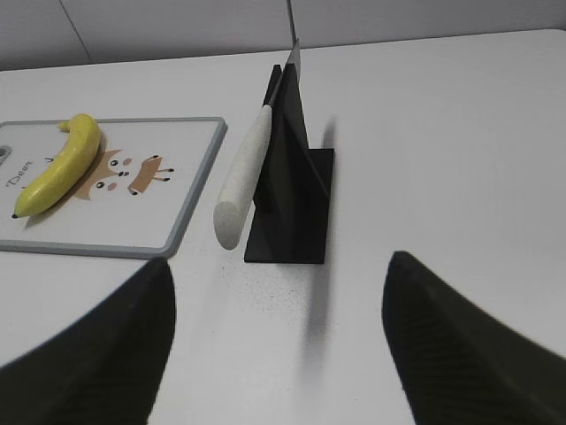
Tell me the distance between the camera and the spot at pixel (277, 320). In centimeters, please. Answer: 37.7 centimetres
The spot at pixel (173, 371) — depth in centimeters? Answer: 36.2 centimetres
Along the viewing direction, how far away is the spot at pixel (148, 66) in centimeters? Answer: 72.2 centimetres
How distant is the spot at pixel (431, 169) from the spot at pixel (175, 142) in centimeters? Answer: 31.7 centimetres
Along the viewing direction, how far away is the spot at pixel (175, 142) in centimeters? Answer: 56.4 centimetres
